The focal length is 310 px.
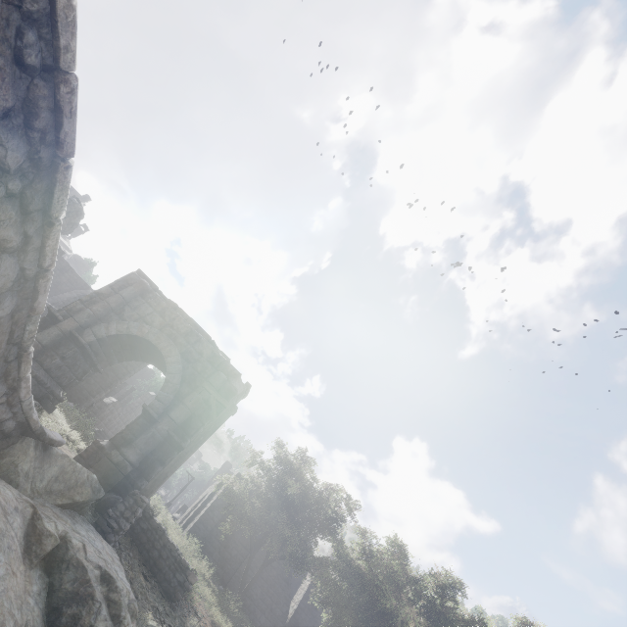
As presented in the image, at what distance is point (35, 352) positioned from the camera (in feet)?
37.9

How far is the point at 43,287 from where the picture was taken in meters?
3.72

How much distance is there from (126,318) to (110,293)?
150cm

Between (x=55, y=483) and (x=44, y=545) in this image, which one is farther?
(x=55, y=483)

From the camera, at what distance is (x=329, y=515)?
1834 cm

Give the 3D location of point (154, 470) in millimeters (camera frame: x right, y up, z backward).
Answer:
(-5562, -5494, -10953)

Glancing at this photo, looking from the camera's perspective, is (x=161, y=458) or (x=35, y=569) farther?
(x=161, y=458)

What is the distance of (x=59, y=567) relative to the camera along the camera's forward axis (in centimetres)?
527

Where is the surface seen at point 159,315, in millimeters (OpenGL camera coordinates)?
(-6868, -109, -13953)

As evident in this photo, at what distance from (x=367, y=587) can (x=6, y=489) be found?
644 inches

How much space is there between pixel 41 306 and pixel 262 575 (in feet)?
94.0

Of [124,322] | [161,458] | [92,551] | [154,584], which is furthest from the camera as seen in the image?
[124,322]

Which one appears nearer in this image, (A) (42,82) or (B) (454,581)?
(A) (42,82)

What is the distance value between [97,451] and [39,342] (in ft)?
16.2

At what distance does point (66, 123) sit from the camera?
105 inches

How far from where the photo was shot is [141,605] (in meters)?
8.23

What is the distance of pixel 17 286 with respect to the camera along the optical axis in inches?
138

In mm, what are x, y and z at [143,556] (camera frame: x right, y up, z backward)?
(-5329, -7632, -9828)

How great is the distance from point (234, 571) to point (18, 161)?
2962 cm

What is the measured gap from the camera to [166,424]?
11.6 m

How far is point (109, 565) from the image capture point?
5.97 meters

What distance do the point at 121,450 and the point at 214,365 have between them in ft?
14.3

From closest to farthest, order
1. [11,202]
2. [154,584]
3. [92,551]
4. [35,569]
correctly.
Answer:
[11,202] < [35,569] < [92,551] < [154,584]
